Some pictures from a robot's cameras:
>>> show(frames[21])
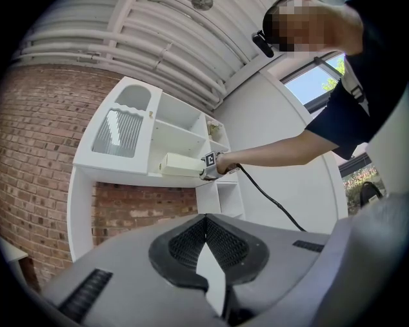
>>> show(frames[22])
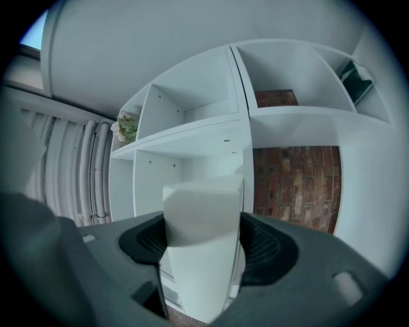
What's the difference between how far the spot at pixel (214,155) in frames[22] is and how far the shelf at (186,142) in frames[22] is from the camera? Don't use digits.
fifteen centimetres
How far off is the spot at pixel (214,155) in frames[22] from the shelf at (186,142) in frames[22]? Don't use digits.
seventeen centimetres
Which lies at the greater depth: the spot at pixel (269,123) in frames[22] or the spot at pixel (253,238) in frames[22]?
the spot at pixel (269,123) in frames[22]
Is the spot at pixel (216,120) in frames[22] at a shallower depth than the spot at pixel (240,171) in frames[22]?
yes
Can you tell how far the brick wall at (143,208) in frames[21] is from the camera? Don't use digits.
fifty-six centimetres
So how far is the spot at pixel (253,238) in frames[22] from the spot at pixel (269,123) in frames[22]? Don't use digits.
nineteen centimetres
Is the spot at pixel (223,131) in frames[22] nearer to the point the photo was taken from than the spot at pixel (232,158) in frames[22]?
yes
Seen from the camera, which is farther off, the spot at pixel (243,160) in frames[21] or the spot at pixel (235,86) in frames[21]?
the spot at pixel (235,86) in frames[21]
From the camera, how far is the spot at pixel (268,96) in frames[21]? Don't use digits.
ninety-seven centimetres
